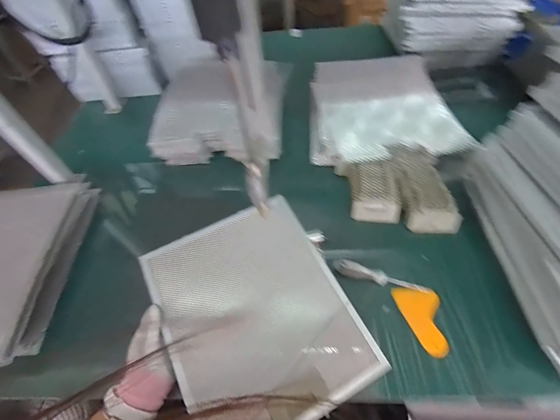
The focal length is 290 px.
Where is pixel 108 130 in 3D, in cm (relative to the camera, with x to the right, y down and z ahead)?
(-56.8, -26.3, 95.4)

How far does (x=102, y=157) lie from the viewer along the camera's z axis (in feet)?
3.414

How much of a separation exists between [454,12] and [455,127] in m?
0.396

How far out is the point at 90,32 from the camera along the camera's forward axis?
2.280 feet

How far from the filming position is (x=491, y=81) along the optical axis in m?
0.909

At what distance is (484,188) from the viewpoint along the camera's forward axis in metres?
0.532

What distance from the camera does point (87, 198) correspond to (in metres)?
0.617

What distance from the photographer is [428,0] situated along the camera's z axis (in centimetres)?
74.2

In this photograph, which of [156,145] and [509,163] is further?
[156,145]

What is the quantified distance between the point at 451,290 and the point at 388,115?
42.4cm

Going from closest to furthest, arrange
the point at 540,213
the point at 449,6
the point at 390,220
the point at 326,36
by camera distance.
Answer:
the point at 540,213
the point at 390,220
the point at 449,6
the point at 326,36

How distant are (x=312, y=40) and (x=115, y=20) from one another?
0.655 m

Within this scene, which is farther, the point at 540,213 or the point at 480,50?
the point at 480,50

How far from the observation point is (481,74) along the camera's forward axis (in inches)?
36.09

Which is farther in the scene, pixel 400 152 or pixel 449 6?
pixel 449 6

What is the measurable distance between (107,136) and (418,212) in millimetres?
981

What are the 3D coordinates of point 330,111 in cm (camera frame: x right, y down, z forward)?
(12.1, -23.6, 68.6)

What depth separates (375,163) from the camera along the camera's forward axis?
1.975 feet

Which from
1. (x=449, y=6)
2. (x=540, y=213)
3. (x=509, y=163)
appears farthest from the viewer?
(x=449, y=6)

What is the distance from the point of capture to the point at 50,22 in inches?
29.68

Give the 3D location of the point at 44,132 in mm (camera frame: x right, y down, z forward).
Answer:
(-683, -225, 832)

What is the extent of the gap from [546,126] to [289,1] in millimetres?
2129

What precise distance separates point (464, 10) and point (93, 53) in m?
0.956
